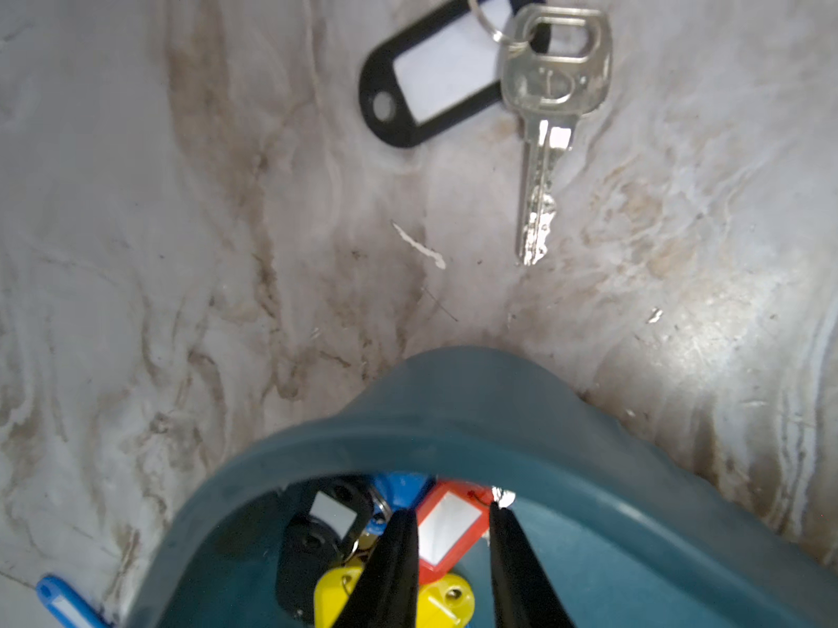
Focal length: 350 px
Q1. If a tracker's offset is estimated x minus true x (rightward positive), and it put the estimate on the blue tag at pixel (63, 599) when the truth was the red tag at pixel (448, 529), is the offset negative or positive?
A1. Negative.

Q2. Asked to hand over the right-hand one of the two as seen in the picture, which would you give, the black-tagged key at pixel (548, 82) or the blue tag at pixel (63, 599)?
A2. The black-tagged key.

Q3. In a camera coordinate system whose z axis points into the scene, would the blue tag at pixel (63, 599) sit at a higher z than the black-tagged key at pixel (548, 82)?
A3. Yes.

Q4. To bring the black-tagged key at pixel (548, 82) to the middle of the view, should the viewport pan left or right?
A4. Right.

